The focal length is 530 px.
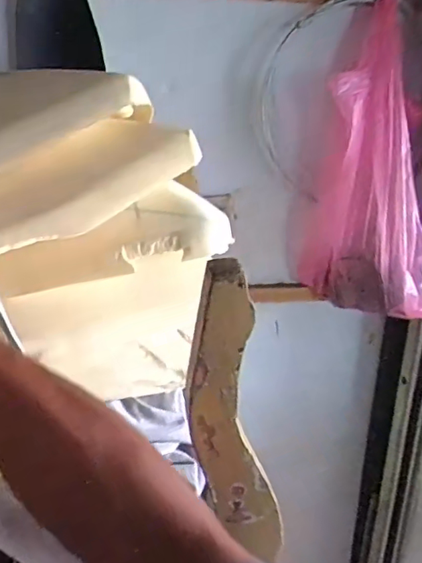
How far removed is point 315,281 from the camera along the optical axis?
3.250 feet

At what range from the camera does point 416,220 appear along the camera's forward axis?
0.856m

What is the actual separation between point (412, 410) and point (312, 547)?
28.69 inches

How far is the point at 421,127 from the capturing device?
91.9 cm

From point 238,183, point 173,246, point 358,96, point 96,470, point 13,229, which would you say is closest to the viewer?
point 96,470

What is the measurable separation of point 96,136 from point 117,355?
9.12 inches

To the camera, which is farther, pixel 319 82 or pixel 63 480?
pixel 319 82

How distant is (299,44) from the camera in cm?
82.7

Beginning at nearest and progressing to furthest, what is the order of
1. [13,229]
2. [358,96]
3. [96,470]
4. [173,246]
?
[96,470], [13,229], [173,246], [358,96]

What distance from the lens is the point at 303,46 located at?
32.53 inches

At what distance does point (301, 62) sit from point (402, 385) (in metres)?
0.621

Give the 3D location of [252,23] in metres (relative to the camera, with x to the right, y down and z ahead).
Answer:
(0.068, -0.418, 0.842)

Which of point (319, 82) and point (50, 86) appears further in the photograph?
point (319, 82)

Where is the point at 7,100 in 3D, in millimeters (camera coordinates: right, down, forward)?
(-221, -197, 564)

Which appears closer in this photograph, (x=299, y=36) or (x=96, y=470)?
(x=96, y=470)

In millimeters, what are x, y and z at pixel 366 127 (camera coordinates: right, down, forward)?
(247, -244, 830)

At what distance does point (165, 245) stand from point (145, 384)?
15.8cm

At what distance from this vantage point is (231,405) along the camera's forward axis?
1.310 feet

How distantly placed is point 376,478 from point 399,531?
0.425 ft

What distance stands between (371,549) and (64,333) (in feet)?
3.225

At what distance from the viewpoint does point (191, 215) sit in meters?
0.582

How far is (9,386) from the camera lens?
352 millimetres

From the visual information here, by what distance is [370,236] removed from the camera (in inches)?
34.38
